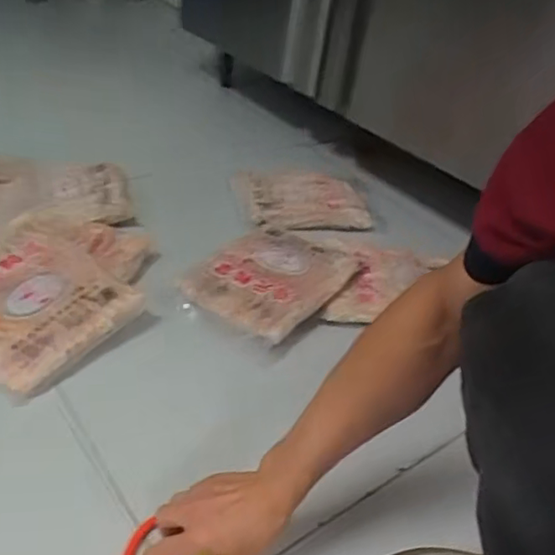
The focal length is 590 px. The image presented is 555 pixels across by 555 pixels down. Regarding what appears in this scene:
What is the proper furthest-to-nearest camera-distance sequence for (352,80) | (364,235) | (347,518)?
(352,80), (364,235), (347,518)

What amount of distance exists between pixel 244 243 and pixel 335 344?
249 mm

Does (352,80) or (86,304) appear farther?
(352,80)

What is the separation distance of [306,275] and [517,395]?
65.8 centimetres

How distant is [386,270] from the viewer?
1036 mm

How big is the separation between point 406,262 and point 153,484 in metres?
0.578

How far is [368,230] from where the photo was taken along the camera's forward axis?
1185 mm

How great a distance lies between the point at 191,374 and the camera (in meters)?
0.822

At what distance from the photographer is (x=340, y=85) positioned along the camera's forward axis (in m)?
1.432

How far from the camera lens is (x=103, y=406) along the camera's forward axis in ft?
2.532

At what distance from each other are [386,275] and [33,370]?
0.587m

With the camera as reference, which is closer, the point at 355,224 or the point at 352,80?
the point at 355,224

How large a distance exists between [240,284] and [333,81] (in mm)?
725

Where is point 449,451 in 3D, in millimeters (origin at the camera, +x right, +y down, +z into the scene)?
(220, 222, 757)

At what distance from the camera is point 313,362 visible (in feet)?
2.830

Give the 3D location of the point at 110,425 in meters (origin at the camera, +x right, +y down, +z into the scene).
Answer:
(-0.217, 0.192, 0.765)

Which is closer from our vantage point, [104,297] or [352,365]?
[352,365]

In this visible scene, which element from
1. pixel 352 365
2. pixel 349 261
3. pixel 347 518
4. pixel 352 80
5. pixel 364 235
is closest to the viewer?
pixel 352 365

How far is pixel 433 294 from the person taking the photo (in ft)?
1.511

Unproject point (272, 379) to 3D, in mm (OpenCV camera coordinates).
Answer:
(-8, 145, 841)

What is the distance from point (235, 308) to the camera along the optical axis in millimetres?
892

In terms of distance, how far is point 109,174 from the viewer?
1.105 meters

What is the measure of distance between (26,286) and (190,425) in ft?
0.972
